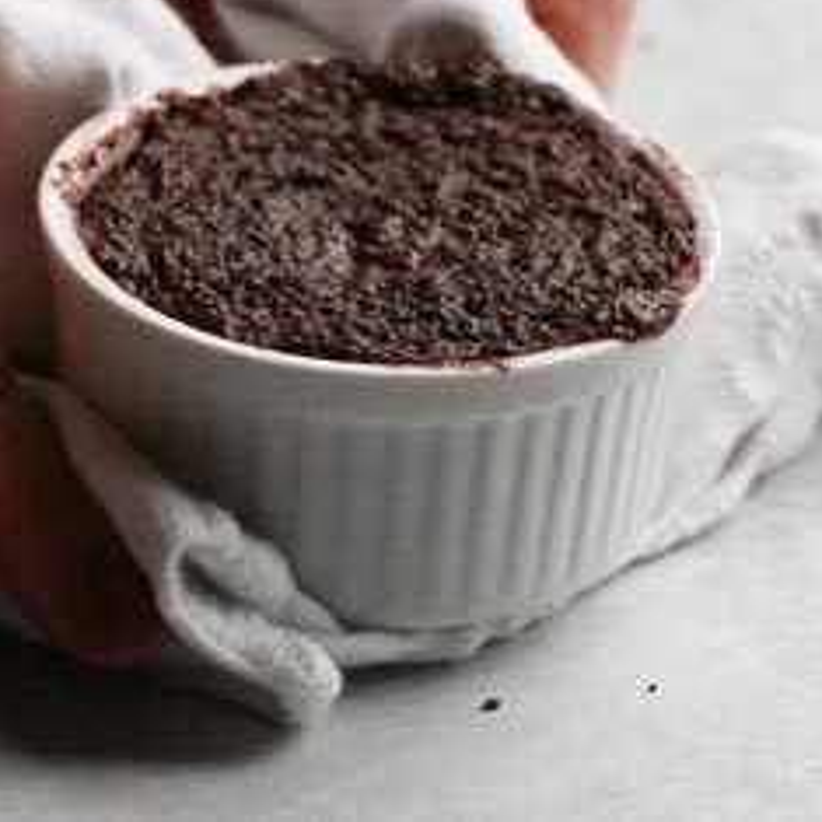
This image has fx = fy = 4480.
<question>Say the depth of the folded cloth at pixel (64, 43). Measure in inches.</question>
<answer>24.5</answer>
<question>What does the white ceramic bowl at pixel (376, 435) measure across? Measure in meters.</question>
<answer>0.081</answer>
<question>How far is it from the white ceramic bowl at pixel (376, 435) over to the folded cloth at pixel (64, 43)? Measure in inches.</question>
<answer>3.2</answer>
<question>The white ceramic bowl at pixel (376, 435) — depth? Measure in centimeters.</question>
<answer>57.4</answer>
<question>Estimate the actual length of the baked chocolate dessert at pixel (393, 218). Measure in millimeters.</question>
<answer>82</answer>
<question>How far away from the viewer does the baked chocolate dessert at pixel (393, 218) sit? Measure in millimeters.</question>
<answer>596</answer>
